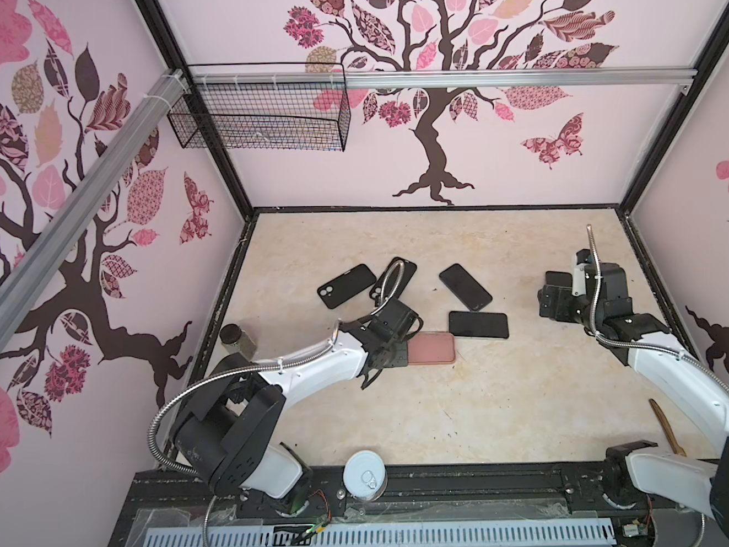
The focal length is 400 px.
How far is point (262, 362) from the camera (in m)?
0.489
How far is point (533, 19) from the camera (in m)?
0.866
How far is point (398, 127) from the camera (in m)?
1.080
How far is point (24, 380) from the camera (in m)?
0.565
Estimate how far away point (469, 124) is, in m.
1.078
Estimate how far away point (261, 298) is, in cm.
103.3
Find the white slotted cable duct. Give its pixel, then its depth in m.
(596, 532), 0.719 m
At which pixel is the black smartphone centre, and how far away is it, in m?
(455, 277), 1.082 m
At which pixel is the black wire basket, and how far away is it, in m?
(307, 117), 0.821 m
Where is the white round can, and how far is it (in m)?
(365, 475), 0.722 m
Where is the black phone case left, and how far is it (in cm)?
(340, 289), 105.1 cm
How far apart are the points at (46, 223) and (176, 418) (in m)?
0.388
